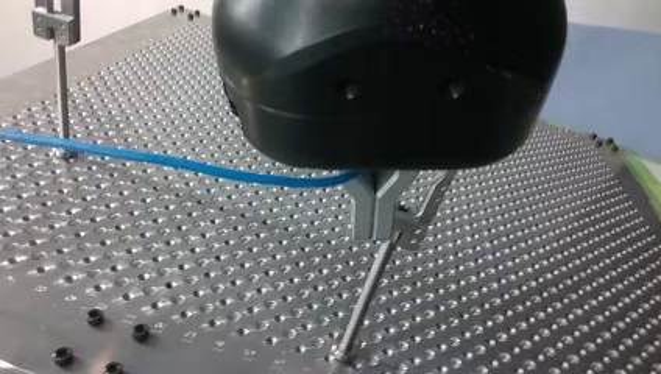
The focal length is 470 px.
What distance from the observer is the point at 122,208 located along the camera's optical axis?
0.387 m

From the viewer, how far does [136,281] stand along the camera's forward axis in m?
0.330

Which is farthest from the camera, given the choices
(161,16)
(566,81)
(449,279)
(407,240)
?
(566,81)

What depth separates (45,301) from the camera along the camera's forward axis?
0.299 metres

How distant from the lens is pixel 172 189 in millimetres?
423

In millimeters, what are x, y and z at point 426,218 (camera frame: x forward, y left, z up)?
(258, -50, -12)

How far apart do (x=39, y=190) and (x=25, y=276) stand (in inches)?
3.73

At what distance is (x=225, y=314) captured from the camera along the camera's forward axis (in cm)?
32.7

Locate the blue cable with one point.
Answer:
(178,164)

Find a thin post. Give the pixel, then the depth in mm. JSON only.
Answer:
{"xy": [367, 301], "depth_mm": 297}

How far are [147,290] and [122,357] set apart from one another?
5.6cm

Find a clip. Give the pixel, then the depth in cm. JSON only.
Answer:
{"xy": [56, 24], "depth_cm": 35.2}

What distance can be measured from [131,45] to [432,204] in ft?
1.856

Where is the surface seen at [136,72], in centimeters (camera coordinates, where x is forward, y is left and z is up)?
(59.7, 24.8, 15.7)

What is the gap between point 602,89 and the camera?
3.645 ft

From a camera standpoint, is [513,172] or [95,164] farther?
[513,172]

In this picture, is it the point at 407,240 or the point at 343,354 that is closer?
the point at 407,240

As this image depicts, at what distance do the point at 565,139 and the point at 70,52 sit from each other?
756mm

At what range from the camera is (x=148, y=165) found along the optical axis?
1.452 feet

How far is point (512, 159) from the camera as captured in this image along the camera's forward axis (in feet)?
2.218
